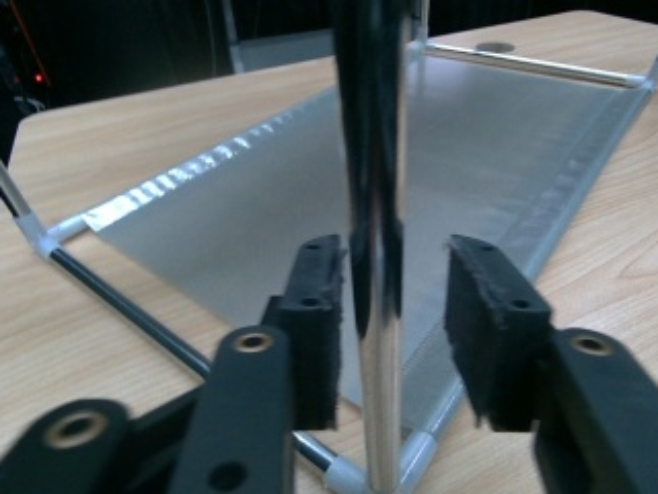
Compared to the spot at pixel (574, 231), how much farther from the lens is the spot at pixel (157, 182) in inches?
=> Roughly 3.2 inches
What's the distance to the spot at pixel (52, 190) from the camera position in inches?
=> Roughly 14.0 inches
Order the spot at pixel (622, 87) and the spot at pixel (101, 320) by distance to the camera: which is closest?
=> The spot at pixel (101, 320)
which is deeper the spot at pixel (327, 361) or the spot at pixel (416, 375)
=> The spot at pixel (416, 375)
Checking: how far is the spot at pixel (52, 190) from the spot at pixel (101, 320) in inches?
=> Roughly 6.7 inches
how far is it the spot at pixel (157, 182) to the spot at pixel (622, 87)
Report lengths in inches.
=> Roughly 17.9 inches
